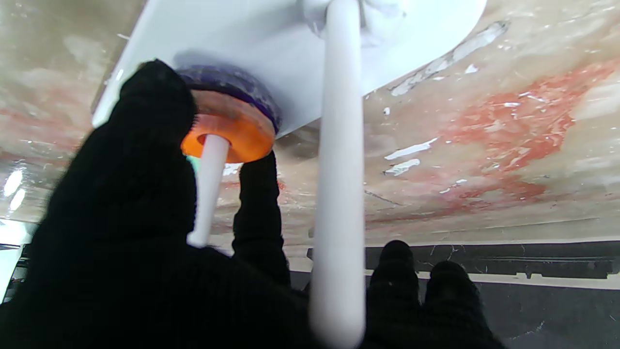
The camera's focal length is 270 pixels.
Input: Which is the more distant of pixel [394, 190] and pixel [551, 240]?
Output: pixel [551, 240]
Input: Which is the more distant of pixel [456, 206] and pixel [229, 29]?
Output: pixel [456, 206]
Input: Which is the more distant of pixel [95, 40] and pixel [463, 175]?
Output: pixel [463, 175]
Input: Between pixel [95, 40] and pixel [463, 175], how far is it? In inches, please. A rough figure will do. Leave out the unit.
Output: 11
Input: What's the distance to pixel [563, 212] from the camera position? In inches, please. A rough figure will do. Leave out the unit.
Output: 14
